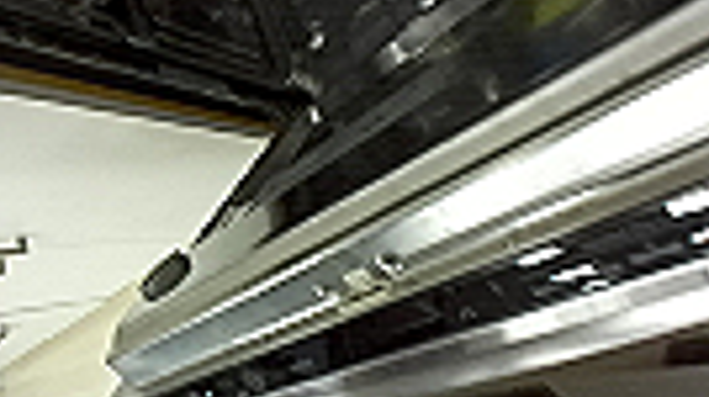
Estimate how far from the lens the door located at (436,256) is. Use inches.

About 9.8 in

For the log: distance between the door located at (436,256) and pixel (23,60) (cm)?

About 51.9 cm

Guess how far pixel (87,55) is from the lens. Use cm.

About 56.3 cm

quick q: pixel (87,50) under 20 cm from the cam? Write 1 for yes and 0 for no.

0

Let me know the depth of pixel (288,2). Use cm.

About 89.5 cm

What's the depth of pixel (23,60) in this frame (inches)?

About 20.1 in

